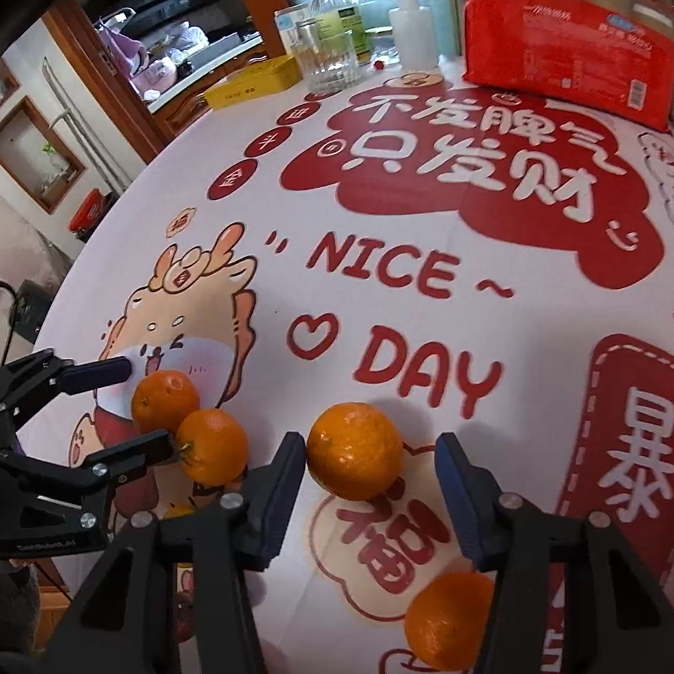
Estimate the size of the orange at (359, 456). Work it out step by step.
Actual size ~ 4.0 cm
Edges: (319, 416), (389, 486)
Size in the image = sqrt((389 - 319)**2 + (486 - 416)**2) = 99 px
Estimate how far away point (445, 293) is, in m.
0.167
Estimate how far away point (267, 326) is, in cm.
18.2
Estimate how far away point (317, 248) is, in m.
0.197
